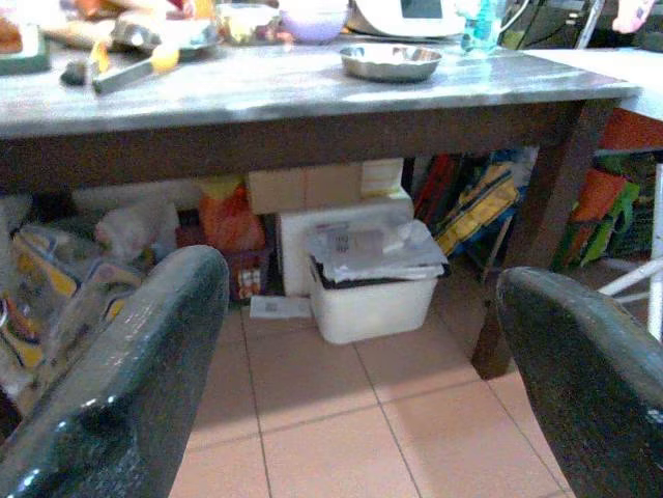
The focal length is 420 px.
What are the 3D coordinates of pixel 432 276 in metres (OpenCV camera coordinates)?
(0.242, 0.071, 1.037)

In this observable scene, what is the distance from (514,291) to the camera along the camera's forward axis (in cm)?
9.4

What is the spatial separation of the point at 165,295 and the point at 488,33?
88.6 cm

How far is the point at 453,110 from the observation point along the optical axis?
58.0 cm

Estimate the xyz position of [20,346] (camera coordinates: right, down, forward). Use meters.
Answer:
(-0.704, 0.220, 0.932)

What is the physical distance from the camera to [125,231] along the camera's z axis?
3.422ft

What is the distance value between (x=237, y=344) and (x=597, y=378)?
1.131 meters

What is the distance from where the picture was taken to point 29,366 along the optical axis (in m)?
0.925

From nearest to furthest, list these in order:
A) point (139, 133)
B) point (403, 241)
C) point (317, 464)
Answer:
point (139, 133) < point (317, 464) < point (403, 241)

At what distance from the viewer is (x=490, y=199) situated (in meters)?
1.046

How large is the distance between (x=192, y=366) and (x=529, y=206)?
0.831 m

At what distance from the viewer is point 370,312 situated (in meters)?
1.079

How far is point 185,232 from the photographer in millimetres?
1134

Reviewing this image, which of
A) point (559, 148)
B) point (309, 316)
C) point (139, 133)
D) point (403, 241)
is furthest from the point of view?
point (309, 316)

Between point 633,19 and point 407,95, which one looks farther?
point 633,19

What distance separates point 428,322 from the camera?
1.215 m

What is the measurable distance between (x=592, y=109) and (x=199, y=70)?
0.614 metres

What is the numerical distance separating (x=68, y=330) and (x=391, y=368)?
753mm

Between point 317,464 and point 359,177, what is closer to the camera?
point 317,464

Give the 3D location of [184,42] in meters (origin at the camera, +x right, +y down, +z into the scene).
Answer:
(-0.236, -0.324, 0.658)

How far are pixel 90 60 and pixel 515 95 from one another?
0.591m

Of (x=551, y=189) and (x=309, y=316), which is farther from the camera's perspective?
(x=309, y=316)

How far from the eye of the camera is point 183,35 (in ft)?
2.160
